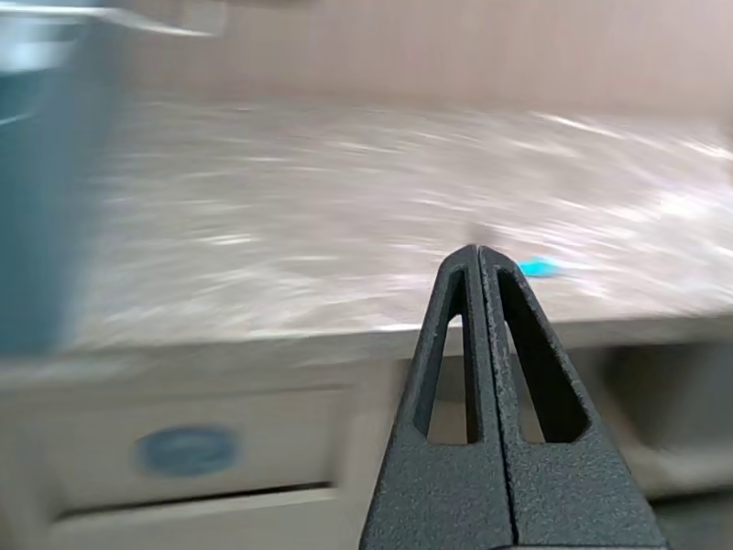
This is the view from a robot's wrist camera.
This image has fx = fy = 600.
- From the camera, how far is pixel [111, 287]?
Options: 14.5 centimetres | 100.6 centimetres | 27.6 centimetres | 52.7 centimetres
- 52.7 centimetres
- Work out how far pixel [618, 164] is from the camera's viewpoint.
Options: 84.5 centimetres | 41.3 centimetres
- 84.5 centimetres
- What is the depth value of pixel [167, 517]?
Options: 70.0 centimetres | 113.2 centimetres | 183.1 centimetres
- 70.0 centimetres
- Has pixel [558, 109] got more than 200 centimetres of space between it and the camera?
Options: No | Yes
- No
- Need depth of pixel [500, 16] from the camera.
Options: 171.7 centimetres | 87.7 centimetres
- 87.7 centimetres
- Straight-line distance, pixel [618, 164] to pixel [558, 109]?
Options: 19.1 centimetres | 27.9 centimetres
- 19.1 centimetres
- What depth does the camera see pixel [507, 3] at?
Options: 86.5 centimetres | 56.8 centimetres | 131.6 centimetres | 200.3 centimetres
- 86.5 centimetres
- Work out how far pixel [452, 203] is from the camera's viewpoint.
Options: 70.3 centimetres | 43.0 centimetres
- 70.3 centimetres
